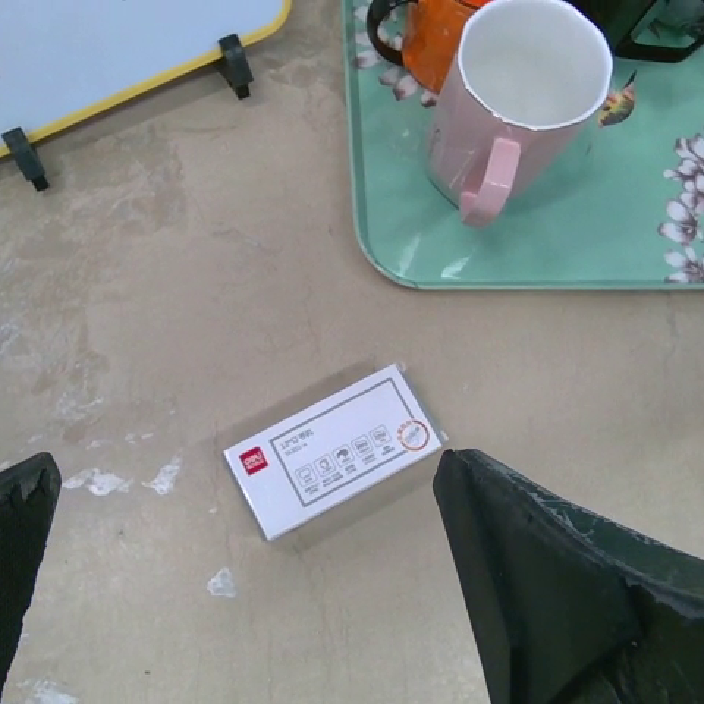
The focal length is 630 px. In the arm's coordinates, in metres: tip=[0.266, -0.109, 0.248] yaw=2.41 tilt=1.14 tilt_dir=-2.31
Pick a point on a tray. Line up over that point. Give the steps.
Tray: pixel (662, 209)
Where the gripper would land: (266, 516)
Gap right in the image ≈ 0.270 m
Gap up in the image ≈ 0.209 m
Image right, in the arm's axes = (cos(yaw), sin(yaw)) = (cos(2.41), sin(2.41)) = (-0.744, 0.668)
Image up, in the arm's axes = (-sin(yaw), cos(yaw)) = (-0.668, -0.744)
Move = gap right × image right + gap up × image up = 0.270 × (-0.744, 0.668) + 0.209 × (-0.668, -0.744) = (-0.340, 0.025) m
Target = tip + move = (0.266, -0.109) + (-0.340, 0.025) = (-0.074, -0.084) m
Distance to move = √((-0.340)² + 0.025²) = 0.341 m
Lined up to begin with (within 0.02 m)? 0.341 ≥ 0.02, so no
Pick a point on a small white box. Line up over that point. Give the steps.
Small white box: pixel (364, 433)
Where the gripper would land: (266, 516)
Gap right in the image ≈ 0.054 m
Gap up in the image ≈ 0.045 m
Image right, in the arm's axes = (cos(yaw), sin(yaw)) = (cos(2.41), sin(2.41)) = (-0.744, 0.668)
Image up, in the arm's axes = (-sin(yaw), cos(yaw)) = (-0.668, -0.744)
Move = gap right × image right + gap up × image up = 0.054 × (-0.744, 0.668) + 0.045 × (-0.668, -0.744) = (-0.070, 0.003) m
Target = tip + move = (0.266, -0.109) + (-0.070, 0.003) = (0.196, -0.106) m
Distance to move = √((-0.070)² + 0.003²) = 0.070 m
Lined up to begin with (within 0.02 m)? 0.070 ≥ 0.02, so no
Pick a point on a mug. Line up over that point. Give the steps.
Mug: pixel (524, 91)
Where the gripper would land: (266, 516)
Gap right in the image ≈ 0.142 m
Gap up in the image ≈ 0.230 m
Image right, in the arm's axes = (cos(yaw), sin(yaw)) = (cos(2.41), sin(2.41)) = (-0.744, 0.668)
Image up, in the arm's axes = (-sin(yaw), cos(yaw)) = (-0.668, -0.744)
Move = gap right × image right + gap up × image up = 0.142 × (-0.744, 0.668) + 0.230 × (-0.668, -0.744) = (-0.259, -0.076) m
Target = tip + move = (0.266, -0.109) + (-0.259, -0.076) = (0.007, -0.185) m
Distance to move = √((-0.259)² + (-0.076)²) = 0.270 m
Lined up to begin with (within 0.02 m)? 0.270 ≥ 0.02, so no
